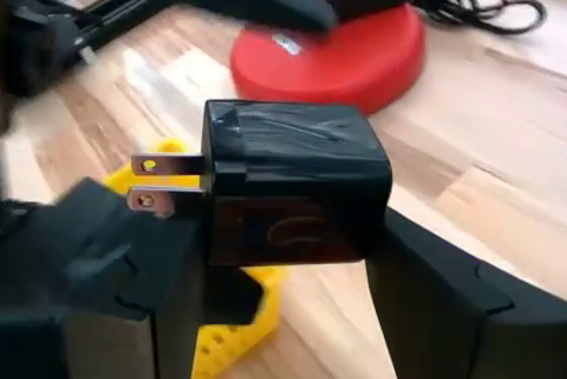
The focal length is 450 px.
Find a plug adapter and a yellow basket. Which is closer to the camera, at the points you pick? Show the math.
Plug adapter: at (291, 164), depth ≈ 9.1 cm
Yellow basket: at (224, 342), depth ≈ 19.4 cm
Comparison: 9.1 < 19.4
Closer: plug adapter
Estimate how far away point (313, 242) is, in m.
0.095
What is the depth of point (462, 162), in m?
0.254
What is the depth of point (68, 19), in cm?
49.7
